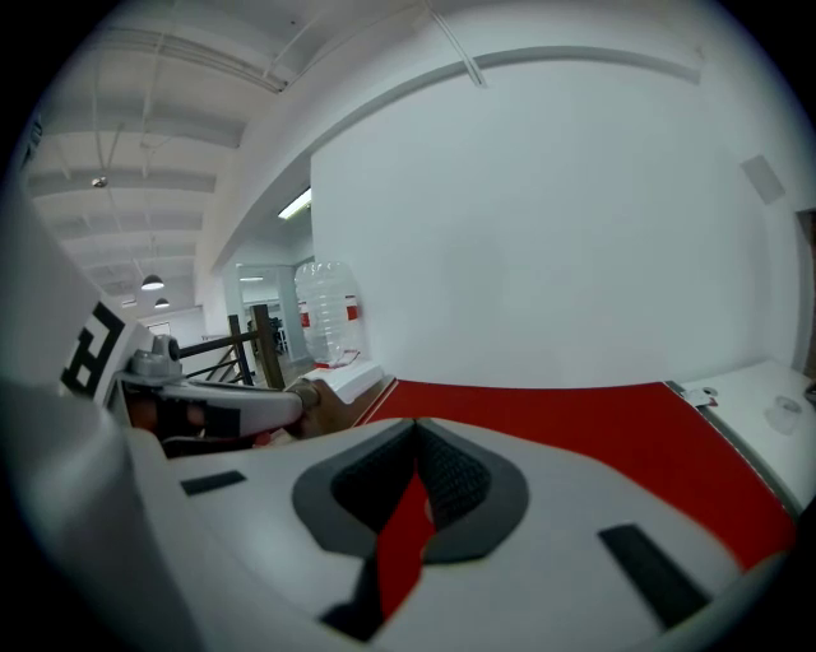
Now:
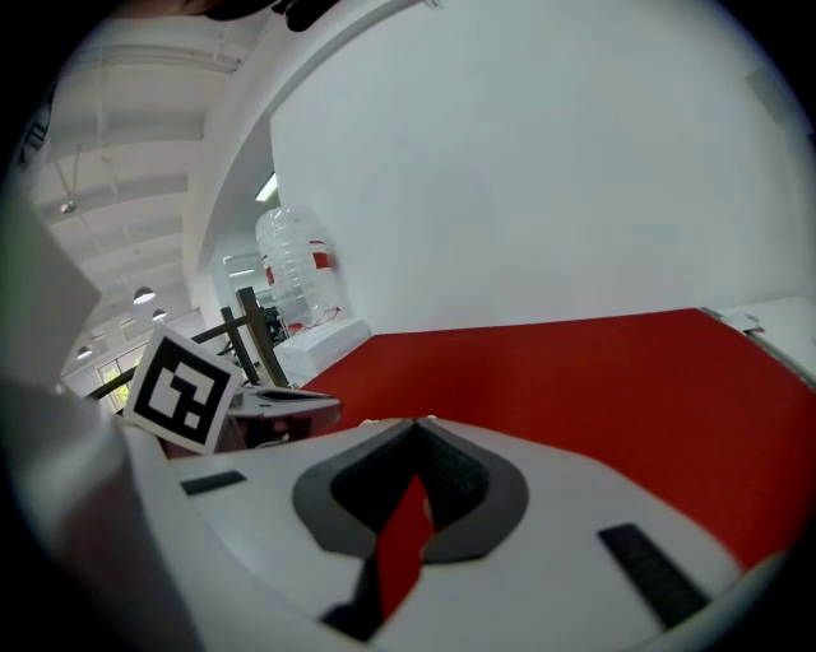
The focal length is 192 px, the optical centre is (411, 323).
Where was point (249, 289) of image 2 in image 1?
[263, 307]
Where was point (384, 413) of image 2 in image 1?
hidden
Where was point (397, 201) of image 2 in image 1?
[423, 275]
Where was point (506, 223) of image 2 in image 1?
[509, 310]
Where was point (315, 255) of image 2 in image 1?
[348, 308]
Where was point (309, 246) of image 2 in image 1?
[344, 300]
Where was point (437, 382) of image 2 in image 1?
hidden
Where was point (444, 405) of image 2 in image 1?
hidden
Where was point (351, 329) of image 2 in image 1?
[369, 373]
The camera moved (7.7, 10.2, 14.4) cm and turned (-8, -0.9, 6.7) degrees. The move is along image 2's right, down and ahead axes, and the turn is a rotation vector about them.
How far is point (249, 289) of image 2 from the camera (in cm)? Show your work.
Match in image 1: (263, 307)
Lens distortion: too large to triangulate
Estimated depth ~ 155.2 cm
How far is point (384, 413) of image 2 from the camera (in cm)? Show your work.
Match in image 1: hidden, so can't triangulate
Estimated depth ~ 33.5 cm
